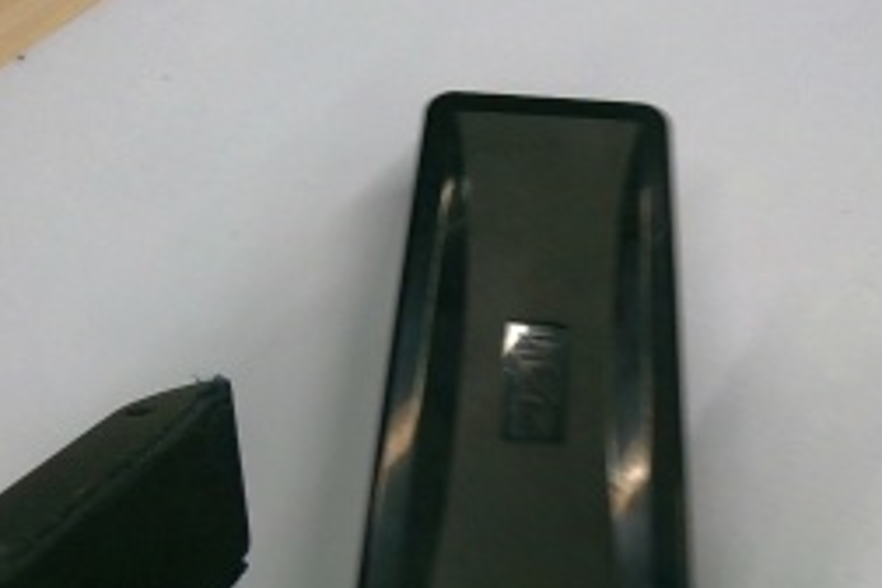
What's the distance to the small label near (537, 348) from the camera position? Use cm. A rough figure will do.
13 cm
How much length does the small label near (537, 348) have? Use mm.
20 mm
